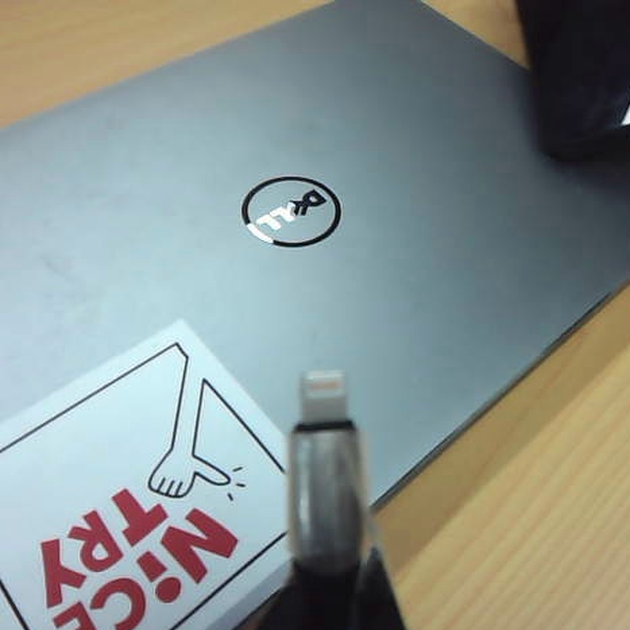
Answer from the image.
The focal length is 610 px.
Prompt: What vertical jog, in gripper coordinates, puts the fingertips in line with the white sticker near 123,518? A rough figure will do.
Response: It's 0.06 meters down.

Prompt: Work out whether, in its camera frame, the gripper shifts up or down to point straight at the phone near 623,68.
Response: That's a move up.

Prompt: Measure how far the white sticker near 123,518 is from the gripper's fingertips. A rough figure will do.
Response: 0.11 meters, roughly.

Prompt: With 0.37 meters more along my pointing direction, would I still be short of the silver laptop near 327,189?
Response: no

